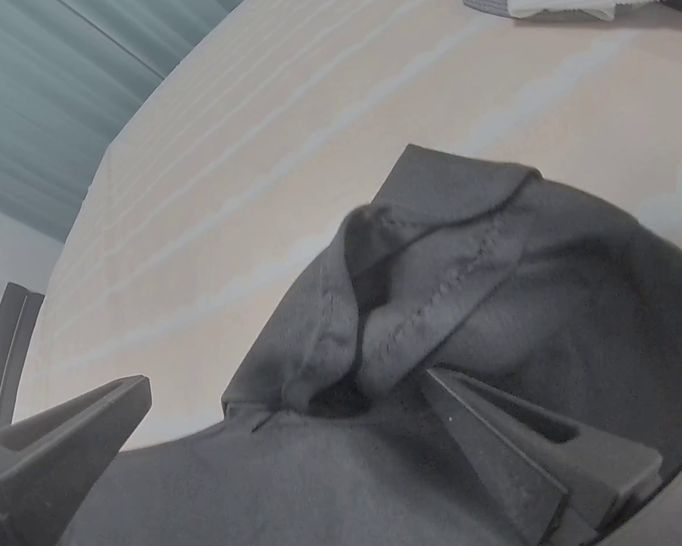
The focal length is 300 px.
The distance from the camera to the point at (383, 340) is 4.3 inches.
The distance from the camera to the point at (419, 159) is 5.4 inches.
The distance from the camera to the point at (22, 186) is 44.7 inches.
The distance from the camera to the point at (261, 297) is 6.8 inches.
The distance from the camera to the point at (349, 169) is 6.8 inches.
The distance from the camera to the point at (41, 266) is 55.9 inches.
